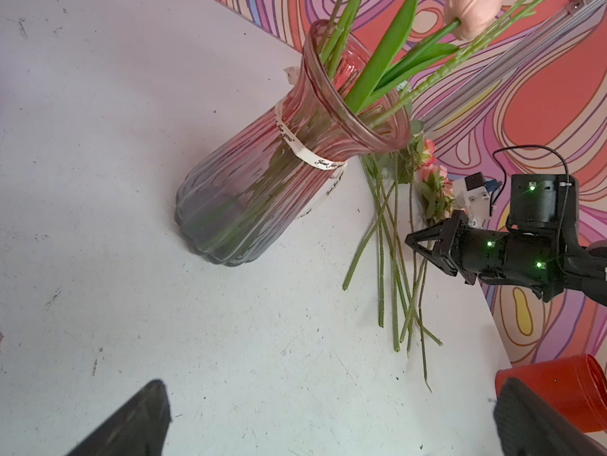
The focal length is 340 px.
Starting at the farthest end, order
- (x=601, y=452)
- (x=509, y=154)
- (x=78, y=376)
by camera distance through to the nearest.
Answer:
(x=509, y=154) > (x=78, y=376) > (x=601, y=452)

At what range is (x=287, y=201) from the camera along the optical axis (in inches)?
11.04

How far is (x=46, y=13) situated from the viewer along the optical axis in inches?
13.57

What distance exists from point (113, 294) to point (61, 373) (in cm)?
5.8

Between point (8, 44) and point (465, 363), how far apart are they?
695 mm

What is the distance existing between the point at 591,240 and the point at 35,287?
0.85 metres

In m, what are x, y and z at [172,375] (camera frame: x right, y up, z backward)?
(-0.102, -0.109, -0.289)

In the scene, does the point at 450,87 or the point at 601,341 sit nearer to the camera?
the point at 601,341

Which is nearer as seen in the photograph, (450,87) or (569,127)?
(569,127)

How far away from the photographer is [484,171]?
0.81 meters

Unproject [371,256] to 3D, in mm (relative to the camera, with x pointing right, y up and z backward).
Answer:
(107, -40, -521)

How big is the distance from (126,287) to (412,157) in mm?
586

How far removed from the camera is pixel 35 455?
22.8 centimetres

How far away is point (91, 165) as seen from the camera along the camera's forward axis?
1.030 feet

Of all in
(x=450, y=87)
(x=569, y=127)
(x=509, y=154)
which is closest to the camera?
(x=569, y=127)

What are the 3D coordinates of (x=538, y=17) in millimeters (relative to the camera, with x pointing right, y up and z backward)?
(532, 444, -697)

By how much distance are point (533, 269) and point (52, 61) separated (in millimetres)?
538

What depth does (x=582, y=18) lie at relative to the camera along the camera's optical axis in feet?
2.20

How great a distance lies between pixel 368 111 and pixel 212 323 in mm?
224

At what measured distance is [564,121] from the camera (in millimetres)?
688

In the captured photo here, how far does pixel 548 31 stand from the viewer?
0.71 meters

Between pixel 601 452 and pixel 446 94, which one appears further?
pixel 446 94

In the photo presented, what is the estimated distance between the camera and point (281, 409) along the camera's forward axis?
0.34 m
